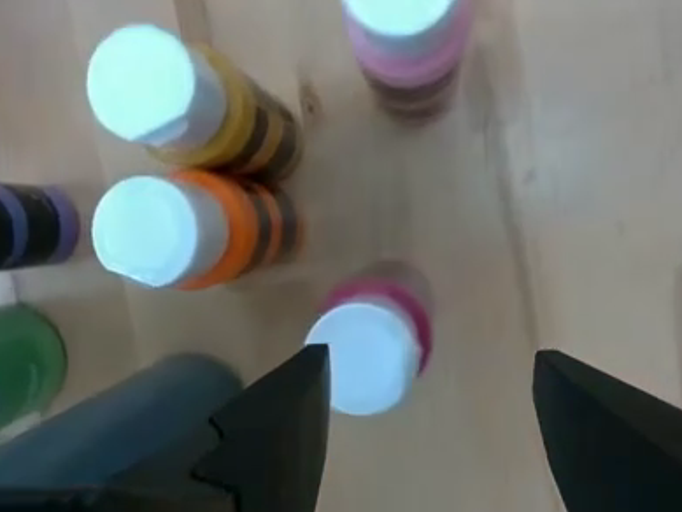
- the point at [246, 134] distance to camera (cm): 17
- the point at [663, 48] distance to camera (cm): 21
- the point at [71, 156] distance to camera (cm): 25
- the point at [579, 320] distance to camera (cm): 22
